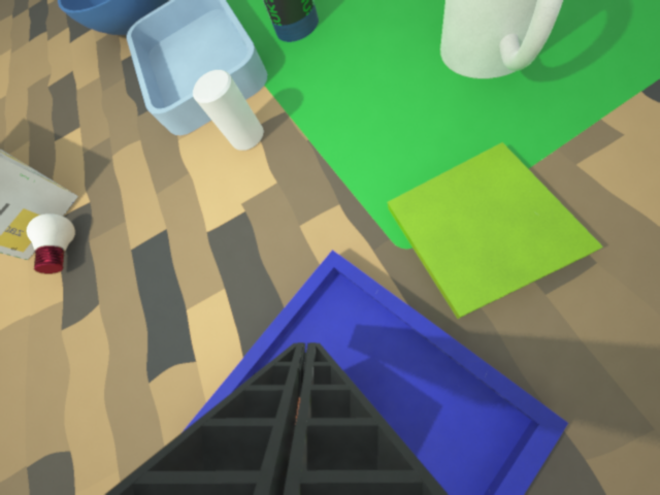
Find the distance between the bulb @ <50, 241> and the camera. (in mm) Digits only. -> 226
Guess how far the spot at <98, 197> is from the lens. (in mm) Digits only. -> 261
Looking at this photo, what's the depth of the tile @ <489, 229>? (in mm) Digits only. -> 161
